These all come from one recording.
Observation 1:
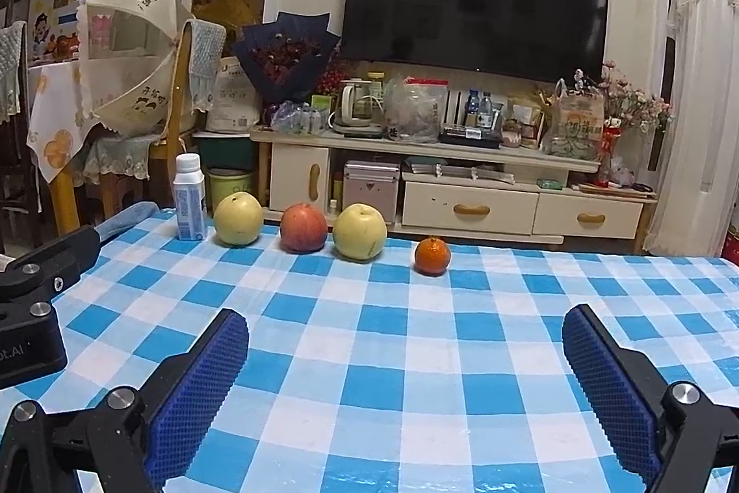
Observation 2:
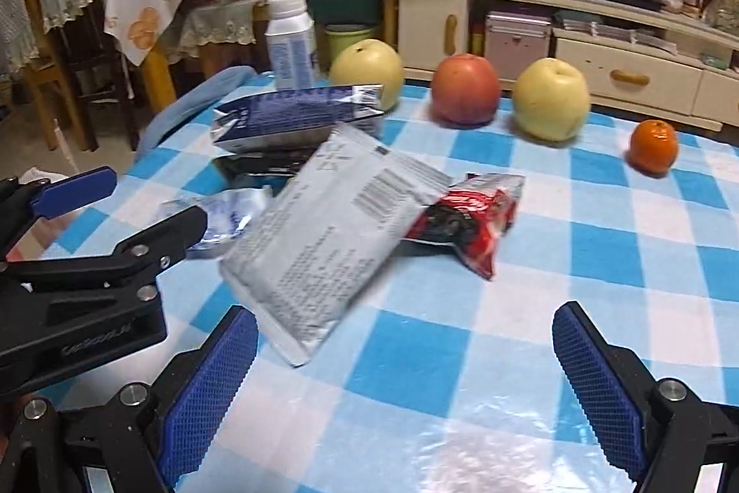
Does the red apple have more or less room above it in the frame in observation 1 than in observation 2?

more

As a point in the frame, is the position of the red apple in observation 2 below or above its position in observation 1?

above

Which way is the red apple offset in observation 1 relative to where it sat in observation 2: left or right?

left

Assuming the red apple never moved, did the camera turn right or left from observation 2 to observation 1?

right

